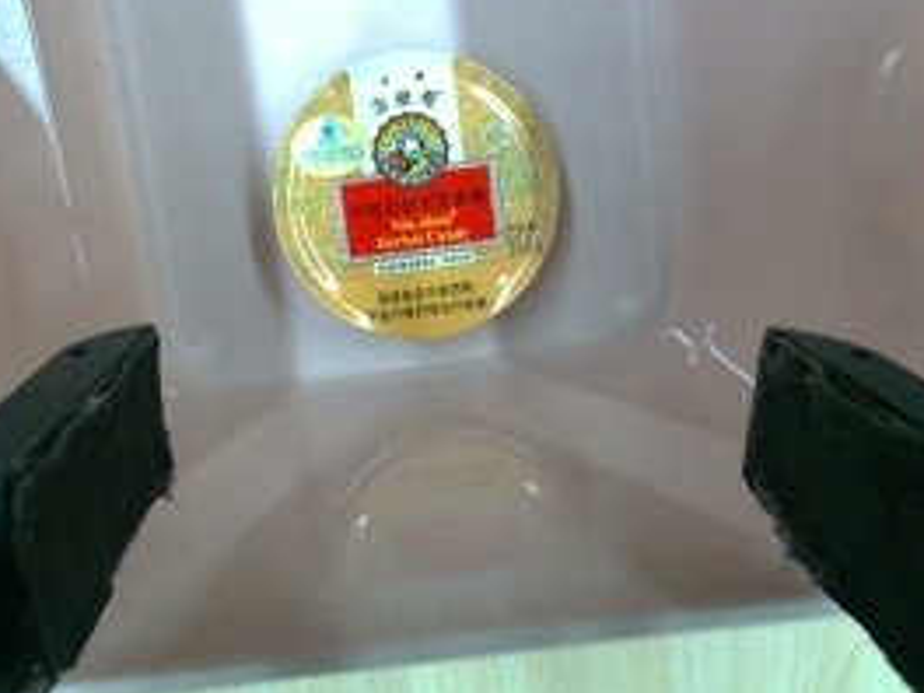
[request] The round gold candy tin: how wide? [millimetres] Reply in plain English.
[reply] My estimate is 68 millimetres.
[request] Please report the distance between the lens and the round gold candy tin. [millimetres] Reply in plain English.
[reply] Roughly 182 millimetres.
